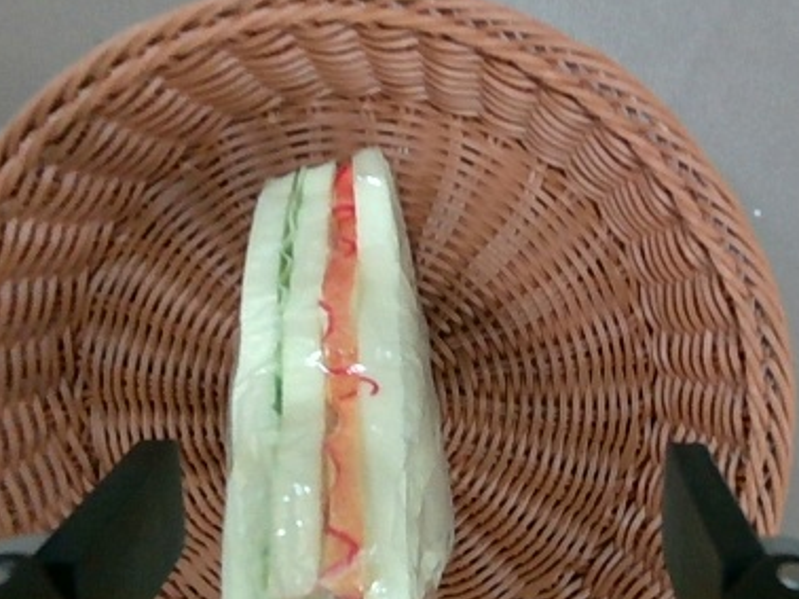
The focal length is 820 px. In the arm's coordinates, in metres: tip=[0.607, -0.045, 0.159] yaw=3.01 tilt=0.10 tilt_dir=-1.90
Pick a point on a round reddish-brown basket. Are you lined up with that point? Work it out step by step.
Round reddish-brown basket: at (599, 293)
Spot straight below the gripper: (448, 307)
Gap right in the picture ≈ 0.056 m
Gap up in the picture ≈ 0.003 m
Picture right, in the arm's axes = (cos(yaw), sin(yaw)) = (cos(3.01), sin(3.01)) = (-0.991, 0.131)
Picture up, in the arm's axes = (-sin(yaw), cos(yaw)) = (-0.131, -0.991)
Move = gap right × picture right + gap up × picture up = 0.056 × (-0.991, 0.131) + 0.003 × (-0.131, -0.991) = (-0.056, 0.004) m
Target = tip + move = (0.607, -0.045) + (-0.056, 0.004) = (0.551, -0.041) m
Distance to move = √((-0.056)² + 0.004²) = 0.056 m
Lined up (within 0.02 m)? 0.056 ≥ 0.02, so no
